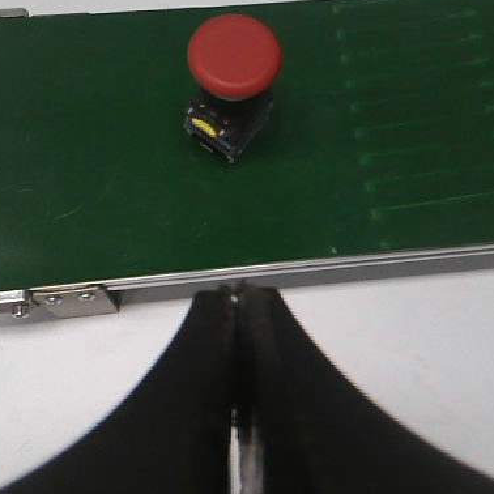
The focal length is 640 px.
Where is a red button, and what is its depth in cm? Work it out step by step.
Location: (233, 50)
Edges: (187, 57), (280, 57)
Size in the image = 280 - 187 = 93 px
Physical size ≈ 3.8 cm
Distance from the camera = focal length × physical size / size in the image = 640 × 3.8 / 93 = 26.2 cm
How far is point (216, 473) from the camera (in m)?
0.083
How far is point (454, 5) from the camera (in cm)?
36.2
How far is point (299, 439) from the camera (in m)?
0.069
